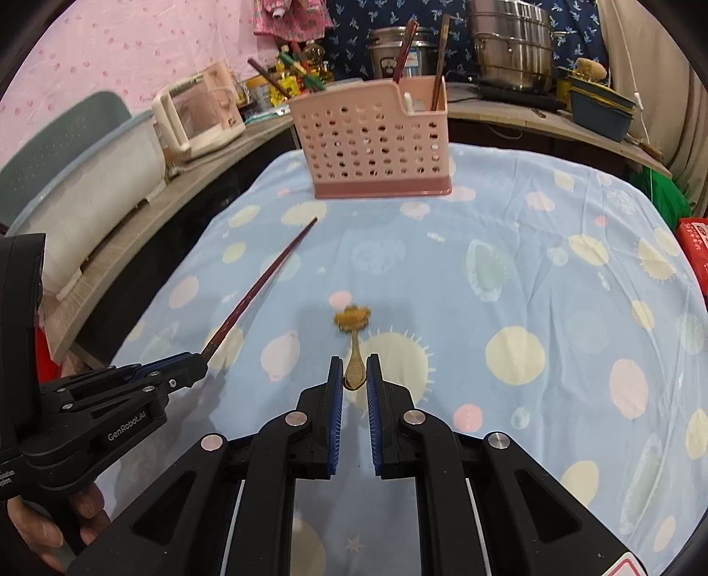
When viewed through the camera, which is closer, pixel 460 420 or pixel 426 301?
pixel 460 420

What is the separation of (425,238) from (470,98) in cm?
67.4

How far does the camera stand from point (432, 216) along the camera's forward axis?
11.04 inches

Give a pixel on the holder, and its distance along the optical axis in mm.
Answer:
[376,146], 280 mm

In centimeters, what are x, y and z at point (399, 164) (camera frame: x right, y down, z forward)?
(5.1, -15.6, 29.1)

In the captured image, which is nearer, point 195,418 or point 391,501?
point 391,501

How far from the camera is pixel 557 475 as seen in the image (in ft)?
0.337

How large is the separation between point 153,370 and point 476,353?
0.212 metres

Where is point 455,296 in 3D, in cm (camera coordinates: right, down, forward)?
(7.9, -0.2, 20.7)

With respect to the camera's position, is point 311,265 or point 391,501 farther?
point 311,265

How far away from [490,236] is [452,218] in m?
0.047

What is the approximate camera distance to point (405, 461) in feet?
0.213

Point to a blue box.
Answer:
(598, 111)

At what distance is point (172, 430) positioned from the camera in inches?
6.61

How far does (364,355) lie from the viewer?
19.1cm

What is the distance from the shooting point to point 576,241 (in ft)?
0.702

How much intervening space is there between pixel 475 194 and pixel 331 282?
0.682 feet

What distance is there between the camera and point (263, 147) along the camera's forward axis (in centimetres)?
62.7

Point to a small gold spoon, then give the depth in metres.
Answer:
(354, 350), 0.194 metres

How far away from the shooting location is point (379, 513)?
11.8cm
